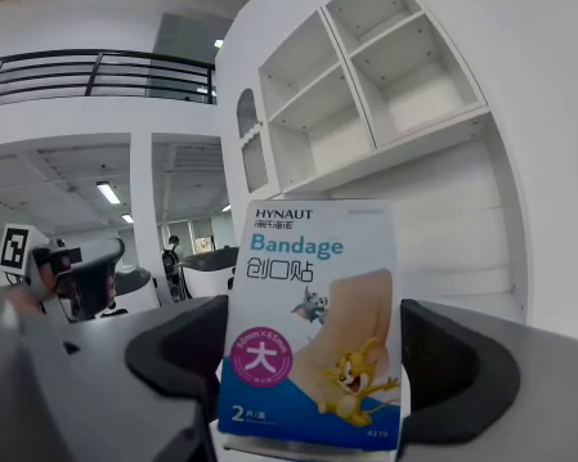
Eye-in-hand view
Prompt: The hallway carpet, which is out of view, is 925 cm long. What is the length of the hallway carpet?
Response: The hallway carpet is 925 cm long.

Prompt: Distance of the box at pixel column 308, row 336 from the lens?
Response: 7.9 cm

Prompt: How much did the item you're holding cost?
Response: I can't tell from the photo.

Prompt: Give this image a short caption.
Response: Bandage box held in a gripper

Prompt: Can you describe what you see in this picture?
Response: My black gripper is holding a blue and white box of bandages with cartoon characters on it, in a white room with empty built-in shelves and a railed upper level.

Prompt: How far off is point column 456, row 258 from whoever took this picture?
Response: 53.0 cm

